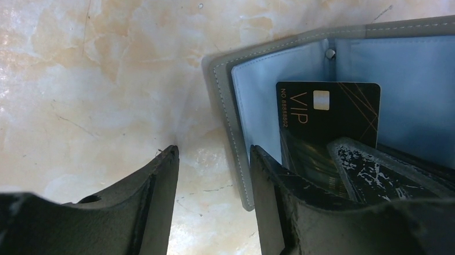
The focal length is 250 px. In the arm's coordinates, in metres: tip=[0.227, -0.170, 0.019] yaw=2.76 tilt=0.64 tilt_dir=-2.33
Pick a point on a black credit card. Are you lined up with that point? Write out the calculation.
Black credit card: pixel (329, 110)
Going straight down, the gripper lands at: (209, 144)
Offset right in the image ≈ 0.060 m
Offset up in the image ≈ 0.025 m
Image right, in the arm's axes = (cos(yaw), sin(yaw)) = (cos(2.76), sin(2.76)) = (-0.928, 0.372)
Image up, in the arm's axes = (-sin(yaw), cos(yaw)) = (-0.372, -0.928)
Move = offset right * image right + offset up * image up = 0.060 * (-0.928, 0.372) + 0.025 * (-0.372, -0.928) = (-0.065, -0.001) m
Target = tip + move = (0.227, -0.170) + (-0.065, -0.001) = (0.162, -0.171) m
Length of the move = sqrt((-0.065)^2 + (-0.001)^2) = 0.065 m
Lined up (within 0.02 m)? 0.065 >= 0.02, so no
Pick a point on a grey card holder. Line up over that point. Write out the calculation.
Grey card holder: pixel (396, 54)
Going straight down, the gripper lands at: (209, 144)
Offset right in the image ≈ 0.078 m
Offset up in the image ≈ 0.056 m
Image right, in the arm's axes = (cos(yaw), sin(yaw)) = (cos(2.76), sin(2.76)) = (-0.928, 0.372)
Image up, in the arm's axes = (-sin(yaw), cos(yaw)) = (-0.372, -0.928)
Move = offset right * image right + offset up * image up = 0.078 * (-0.928, 0.372) + 0.056 * (-0.372, -0.928) = (-0.093, -0.023) m
Target = tip + move = (0.227, -0.170) + (-0.093, -0.023) = (0.134, -0.193) m
Length of the move = sqrt((-0.093)^2 + (-0.023)^2) = 0.096 m
Already lined up (within 0.02 m)? 0.096 >= 0.02, so no
